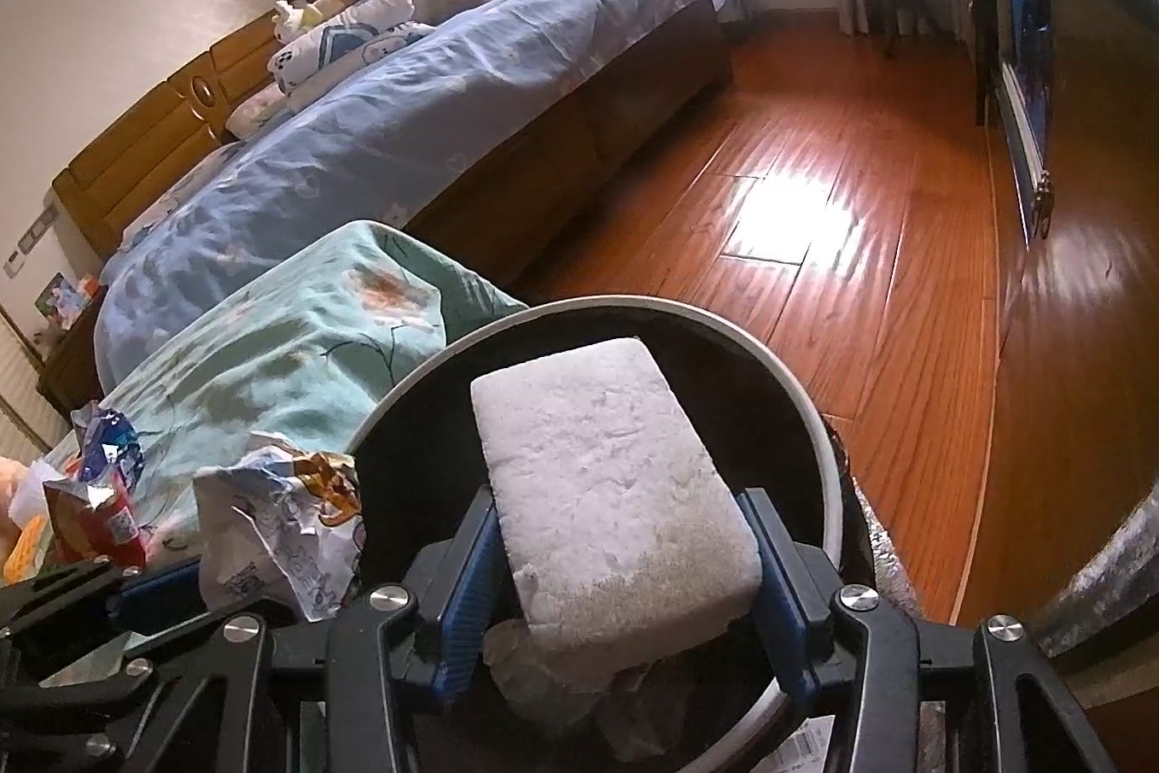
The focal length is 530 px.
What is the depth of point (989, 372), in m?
0.617
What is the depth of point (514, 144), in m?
0.900
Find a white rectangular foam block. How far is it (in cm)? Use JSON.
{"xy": [607, 485], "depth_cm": 10.6}
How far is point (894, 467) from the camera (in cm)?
58.9
